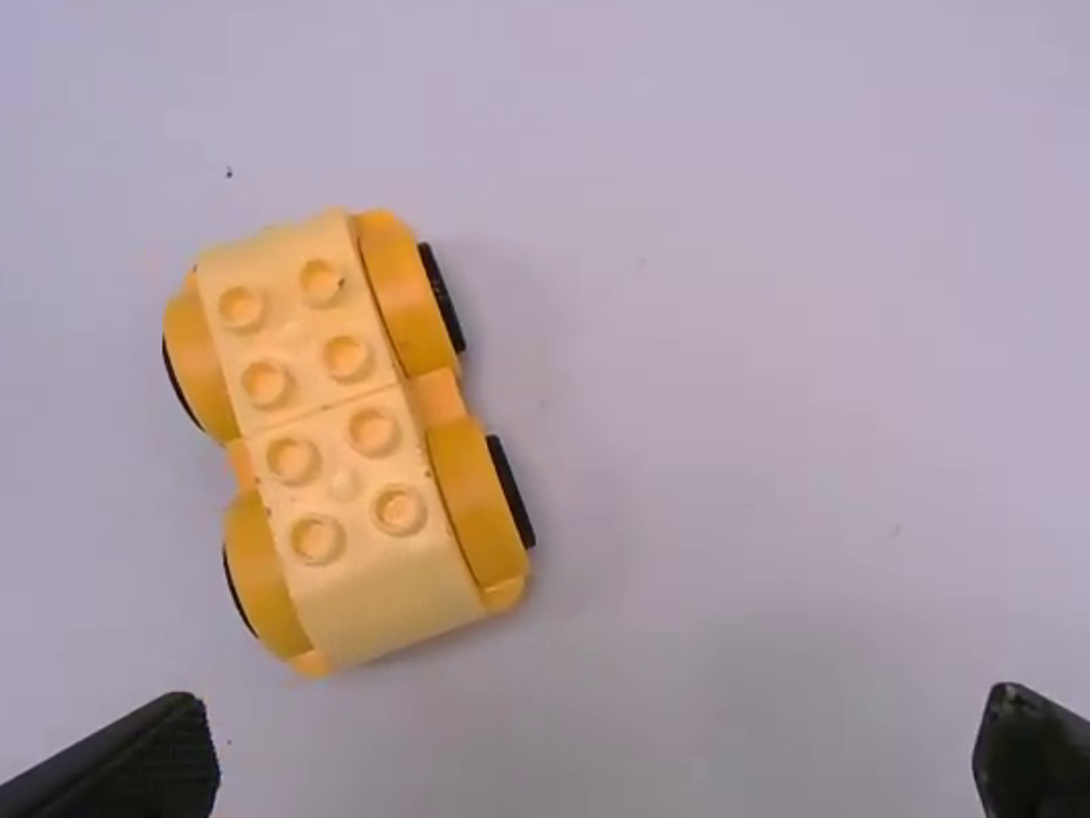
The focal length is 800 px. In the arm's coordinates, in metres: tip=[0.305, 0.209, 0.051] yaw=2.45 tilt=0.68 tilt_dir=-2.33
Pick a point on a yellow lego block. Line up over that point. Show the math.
Yellow lego block: pixel (378, 532)
Going straight down, the gripper lands at: (574, 682)
Offset right in the image: about -0.037 m
Offset up in the image: about 0.030 m
Image right, in the arm's axes = (cos(yaw), sin(yaw)) = (cos(2.45), sin(2.45)) = (-0.770, 0.638)
Image up, in the arm's axes = (-sin(yaw), cos(yaw)) = (-0.638, -0.770)
Move = offset right * image right + offset up * image up = -0.037 * (-0.770, 0.638) + 0.030 * (-0.638, -0.770) = (0.009, -0.047) m
New position = tip + move = (0.305, 0.209) + (0.009, -0.047) = (0.314, 0.162) m
Length of the move = sqrt(0.009^2 + (-0.047)^2) = 0.048 m
Lined up to begin with (within 0.02 m)? 0.048 >= 0.02, so no
